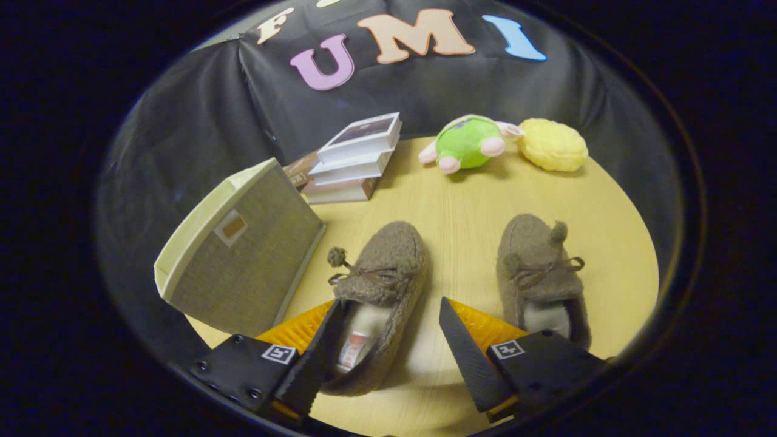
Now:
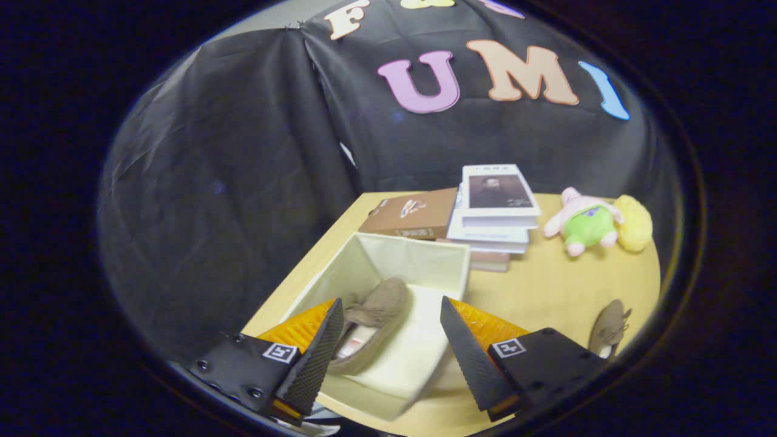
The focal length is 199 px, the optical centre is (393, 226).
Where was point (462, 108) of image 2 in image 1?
[359, 78]
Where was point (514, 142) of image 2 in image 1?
[411, 97]
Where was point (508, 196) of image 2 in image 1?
[370, 131]
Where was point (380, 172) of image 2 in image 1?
[298, 147]
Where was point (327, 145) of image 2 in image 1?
[251, 132]
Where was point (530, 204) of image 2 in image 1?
[386, 130]
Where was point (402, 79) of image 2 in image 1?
[308, 65]
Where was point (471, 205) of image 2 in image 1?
[331, 144]
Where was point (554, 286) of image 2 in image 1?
[426, 206]
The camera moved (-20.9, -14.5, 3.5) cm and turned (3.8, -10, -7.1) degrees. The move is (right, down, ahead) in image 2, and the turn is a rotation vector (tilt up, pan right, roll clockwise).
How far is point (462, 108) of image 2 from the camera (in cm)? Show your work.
Same point in image 1: (359, 78)
Lens distortion: too large to triangulate
Depth by eye: about 58.5 cm
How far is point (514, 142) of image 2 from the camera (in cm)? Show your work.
Same point in image 1: (411, 97)
Lens distortion: too large to triangulate
Depth by eye: about 57.8 cm
